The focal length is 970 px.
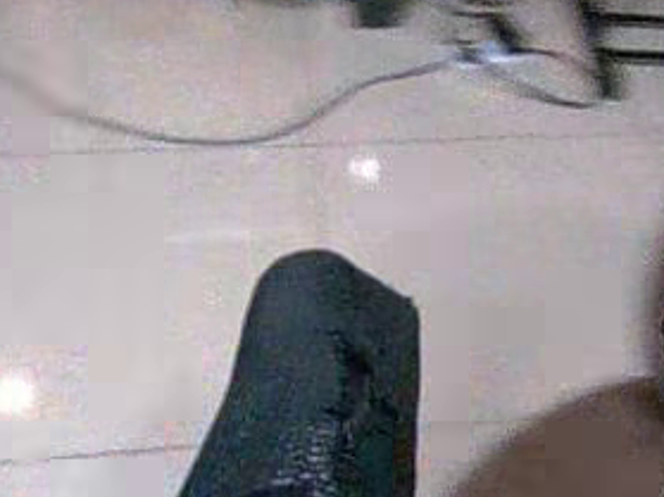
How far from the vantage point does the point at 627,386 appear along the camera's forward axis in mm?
684

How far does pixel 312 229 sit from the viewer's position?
1.34 m

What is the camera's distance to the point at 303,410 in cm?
7.1

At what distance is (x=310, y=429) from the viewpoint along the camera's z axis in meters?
0.07

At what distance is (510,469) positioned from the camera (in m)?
0.62
